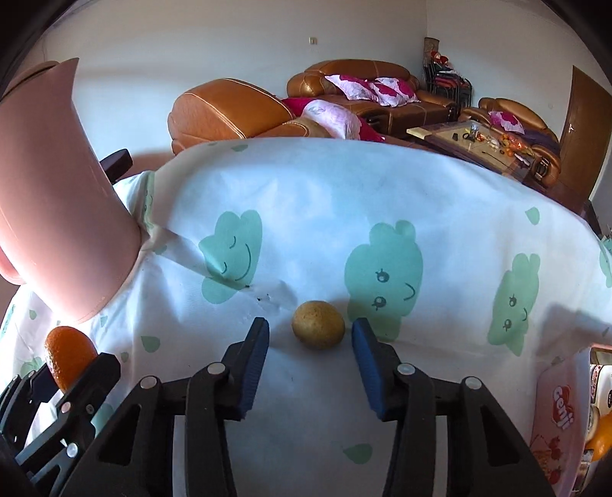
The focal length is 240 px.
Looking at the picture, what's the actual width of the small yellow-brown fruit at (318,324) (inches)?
1.1 in
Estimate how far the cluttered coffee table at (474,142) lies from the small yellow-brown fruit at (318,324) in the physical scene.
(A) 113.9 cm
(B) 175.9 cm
(B)
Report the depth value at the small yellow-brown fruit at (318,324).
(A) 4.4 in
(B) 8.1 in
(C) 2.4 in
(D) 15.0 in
(A)
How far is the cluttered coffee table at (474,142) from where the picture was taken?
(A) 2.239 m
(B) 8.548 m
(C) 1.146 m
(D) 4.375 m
(C)
